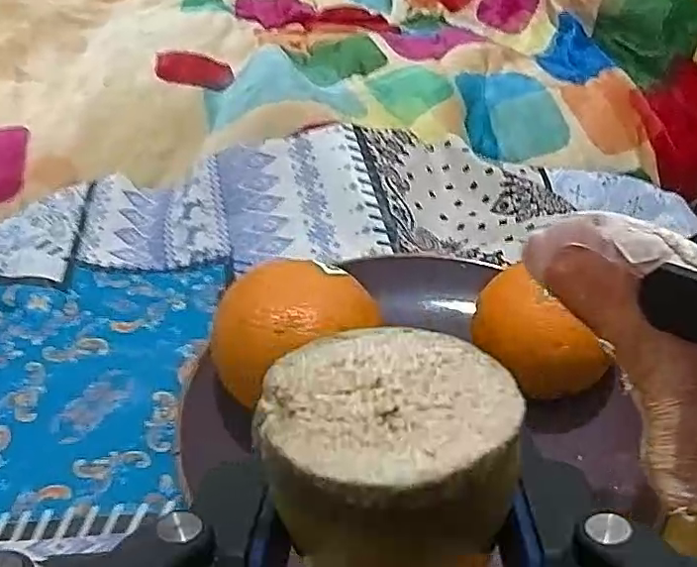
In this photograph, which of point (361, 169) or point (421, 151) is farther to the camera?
point (421, 151)

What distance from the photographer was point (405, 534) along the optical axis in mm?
77

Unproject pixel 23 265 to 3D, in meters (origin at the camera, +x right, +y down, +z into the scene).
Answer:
(-0.220, -0.010, 0.369)

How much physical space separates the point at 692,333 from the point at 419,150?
1.180ft

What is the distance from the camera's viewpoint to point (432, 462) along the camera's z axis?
0.074 meters

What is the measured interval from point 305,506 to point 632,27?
0.759m

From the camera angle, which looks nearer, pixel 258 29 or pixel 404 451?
pixel 404 451

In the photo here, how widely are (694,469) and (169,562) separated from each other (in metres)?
0.130

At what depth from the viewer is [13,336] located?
0.275 meters

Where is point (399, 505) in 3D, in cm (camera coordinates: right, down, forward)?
(0.6, 2.8, 7.3)

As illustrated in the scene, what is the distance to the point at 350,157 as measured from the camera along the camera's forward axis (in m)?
0.438

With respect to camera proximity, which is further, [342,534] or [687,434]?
[687,434]

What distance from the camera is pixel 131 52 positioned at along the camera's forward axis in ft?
1.907

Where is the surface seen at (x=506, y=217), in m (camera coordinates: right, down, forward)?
(0.111, -0.046, 0.419)

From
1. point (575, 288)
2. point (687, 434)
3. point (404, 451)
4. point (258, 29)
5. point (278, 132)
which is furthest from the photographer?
point (258, 29)

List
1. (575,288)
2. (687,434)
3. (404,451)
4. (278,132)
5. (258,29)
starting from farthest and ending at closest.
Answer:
(258,29) → (278,132) → (575,288) → (687,434) → (404,451)

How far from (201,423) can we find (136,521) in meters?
0.047

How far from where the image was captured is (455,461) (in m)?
0.074

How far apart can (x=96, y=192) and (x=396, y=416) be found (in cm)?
41.1

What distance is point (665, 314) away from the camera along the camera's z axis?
141 millimetres

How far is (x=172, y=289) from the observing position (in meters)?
0.392

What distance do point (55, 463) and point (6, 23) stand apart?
1.892ft

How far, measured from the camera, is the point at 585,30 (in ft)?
2.332
